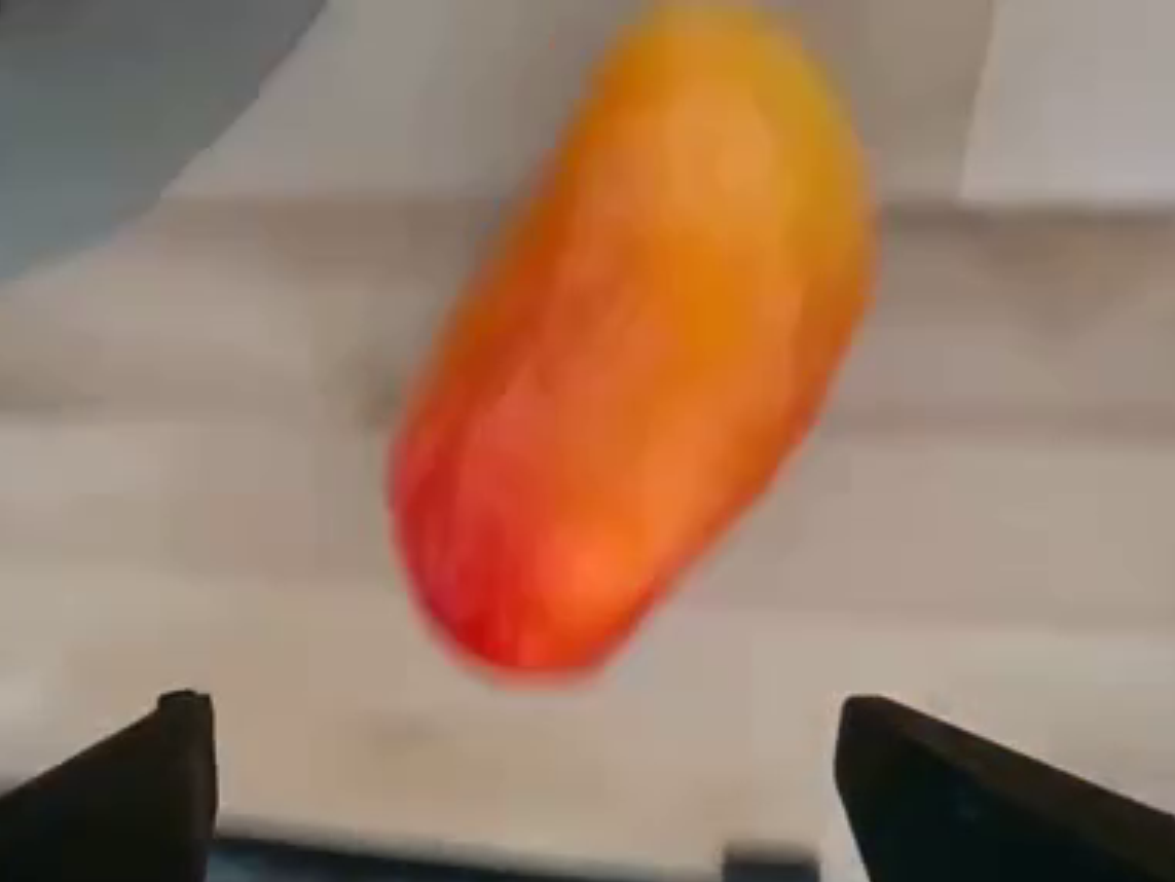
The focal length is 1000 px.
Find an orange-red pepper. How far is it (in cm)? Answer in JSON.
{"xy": [627, 340], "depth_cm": 13.6}
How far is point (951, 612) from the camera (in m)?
0.215
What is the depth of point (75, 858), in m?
0.072
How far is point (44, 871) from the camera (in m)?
0.068
